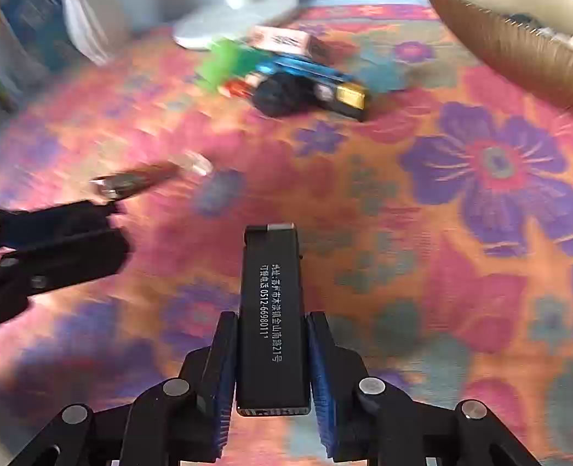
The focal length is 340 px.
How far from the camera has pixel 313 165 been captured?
0.186 metres

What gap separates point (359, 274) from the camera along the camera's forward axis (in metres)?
0.142

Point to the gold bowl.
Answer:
[560, 50]

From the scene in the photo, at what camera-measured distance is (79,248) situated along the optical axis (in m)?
0.108

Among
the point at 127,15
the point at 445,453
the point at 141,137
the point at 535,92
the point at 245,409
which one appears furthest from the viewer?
the point at 127,15

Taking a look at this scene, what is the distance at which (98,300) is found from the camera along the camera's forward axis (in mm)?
158

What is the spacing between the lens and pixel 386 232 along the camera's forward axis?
0.152 m

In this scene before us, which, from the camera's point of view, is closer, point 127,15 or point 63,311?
point 63,311

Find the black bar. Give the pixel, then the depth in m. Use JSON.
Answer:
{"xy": [273, 313], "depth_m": 0.114}

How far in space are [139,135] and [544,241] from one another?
0.931 ft

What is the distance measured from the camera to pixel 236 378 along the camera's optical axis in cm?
9.7

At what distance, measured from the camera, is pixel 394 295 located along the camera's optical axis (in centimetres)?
13.3

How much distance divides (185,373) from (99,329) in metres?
0.093

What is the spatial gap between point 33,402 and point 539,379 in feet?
0.778

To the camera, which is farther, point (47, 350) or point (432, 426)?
point (47, 350)

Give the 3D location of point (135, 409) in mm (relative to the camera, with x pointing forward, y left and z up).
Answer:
(64, 34, -40)

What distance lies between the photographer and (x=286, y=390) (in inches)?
3.70

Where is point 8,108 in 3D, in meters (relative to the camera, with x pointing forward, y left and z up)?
(0.451, 0.529, 0.242)

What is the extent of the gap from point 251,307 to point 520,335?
109 millimetres
